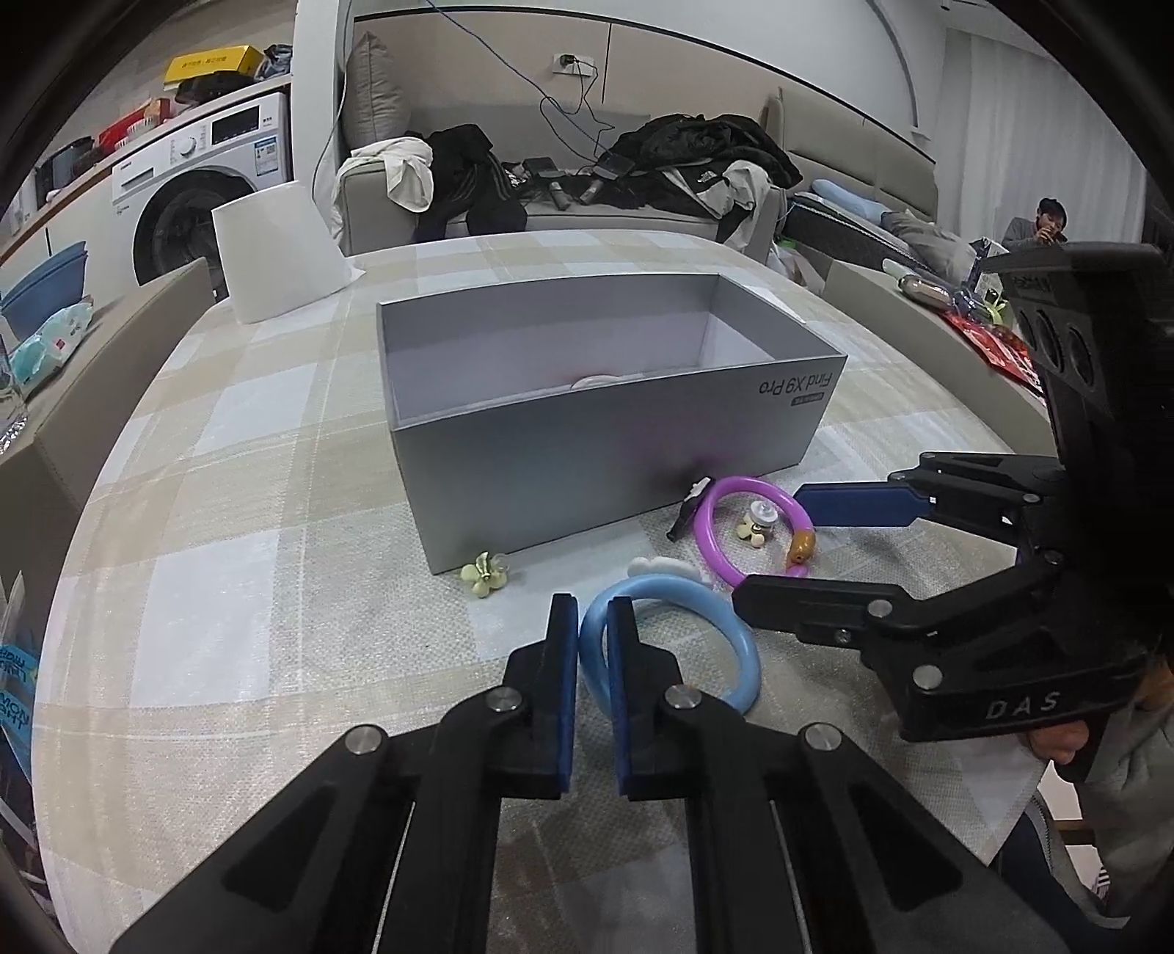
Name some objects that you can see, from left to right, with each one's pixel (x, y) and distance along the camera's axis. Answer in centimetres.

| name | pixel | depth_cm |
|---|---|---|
| white paper roll | [279, 256] | 28.0 |
| gray sofa | [370, 221] | 84.6 |
| black jacket | [469, 179] | 98.5 |
| yellow flower hair clip | [487, 574] | 14.4 |
| gray cardboard box | [521, 415] | 12.0 |
| black jacket | [670, 141] | 110.3 |
| yellow flower hair clip | [757, 526] | 17.0 |

